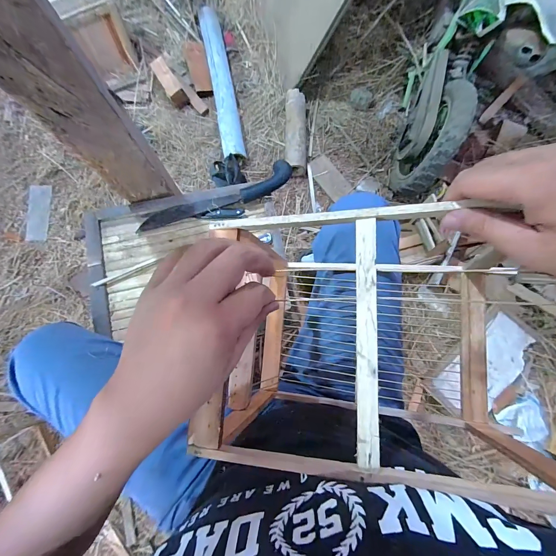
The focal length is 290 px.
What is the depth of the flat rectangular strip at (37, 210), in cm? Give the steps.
Edges: (41, 185), (35, 242)
Physical size: about 19.9 cm
Size in the image = sqrt((41 - 35)^2 + (242 - 185)^2) = 57 px
Depth = focal length * physical size / size in the image = 290 * 19.9 / 57 = 101.2 cm
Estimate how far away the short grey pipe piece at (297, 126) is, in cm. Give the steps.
Edges: (295, 88), (295, 176)
Physical size: about 32.8 cm
Size in the image = 176 - 88 = 88 px
Depth = focal length * physical size / size in the image = 290 * 32.8 / 88 = 108.1 cm
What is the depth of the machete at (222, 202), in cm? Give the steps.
Edges: (137, 232), (292, 168)
Physical size: about 37.1 cm
Size in the image = sqrt((292 - 137)^2 + (232 - 168)^2) = 168 px
Depth = focal length * physical size / size in the image = 290 * 37.1 / 168 = 64.0 cm
